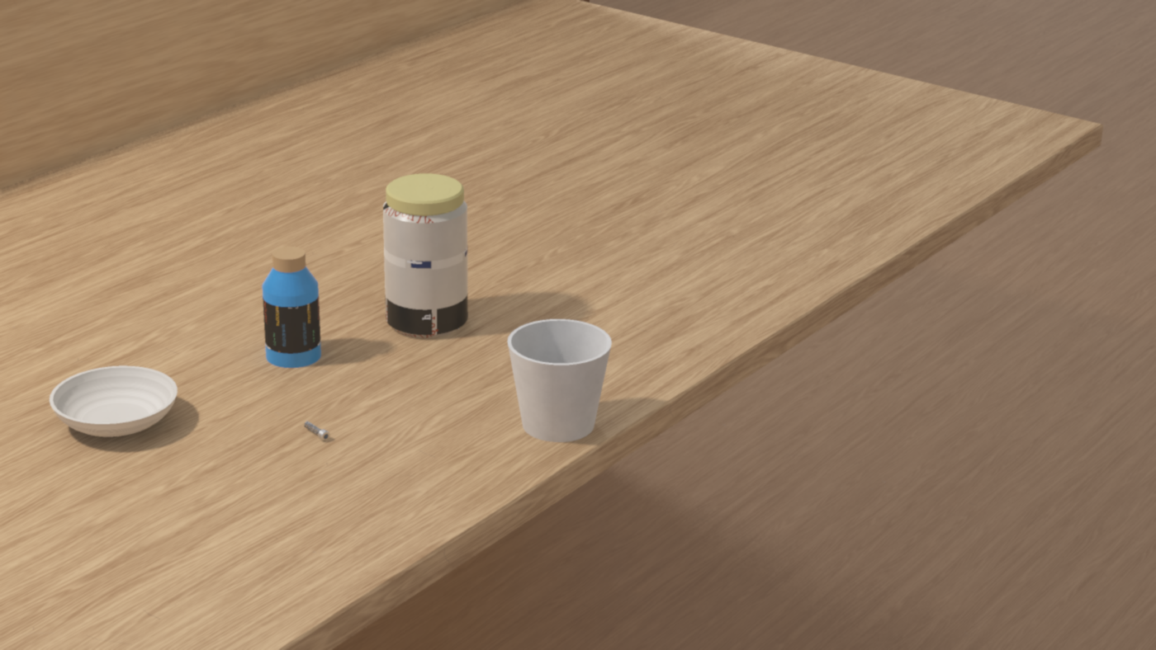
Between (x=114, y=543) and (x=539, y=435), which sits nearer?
(x=114, y=543)

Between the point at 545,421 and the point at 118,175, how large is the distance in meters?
0.784

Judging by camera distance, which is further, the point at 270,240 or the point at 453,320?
the point at 270,240

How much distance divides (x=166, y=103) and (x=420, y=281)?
66.3 cm

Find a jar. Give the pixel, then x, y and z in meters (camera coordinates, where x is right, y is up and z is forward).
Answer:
(425, 255), at (-0.143, 0.065, 1.949)

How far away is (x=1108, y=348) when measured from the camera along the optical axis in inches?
144.35

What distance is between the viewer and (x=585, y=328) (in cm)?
183.9

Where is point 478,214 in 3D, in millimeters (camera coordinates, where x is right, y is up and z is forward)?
(-109, 121, 2273)

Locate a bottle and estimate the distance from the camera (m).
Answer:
(291, 311), 1.906 m

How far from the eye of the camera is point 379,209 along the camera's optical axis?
227.8cm

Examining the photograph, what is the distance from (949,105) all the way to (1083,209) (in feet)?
5.669

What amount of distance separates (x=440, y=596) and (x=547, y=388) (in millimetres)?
1194

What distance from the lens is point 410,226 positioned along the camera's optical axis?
6.359ft

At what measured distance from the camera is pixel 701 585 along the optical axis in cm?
295.4

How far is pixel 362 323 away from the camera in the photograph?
2.019 metres

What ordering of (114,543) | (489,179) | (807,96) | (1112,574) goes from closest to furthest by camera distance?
(114,543) → (489,179) → (807,96) → (1112,574)

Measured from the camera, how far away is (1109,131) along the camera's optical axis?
4.664 metres

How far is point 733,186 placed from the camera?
235.8cm

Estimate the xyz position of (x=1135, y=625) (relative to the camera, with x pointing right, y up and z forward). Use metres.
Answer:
(0.772, -0.417, 2.881)
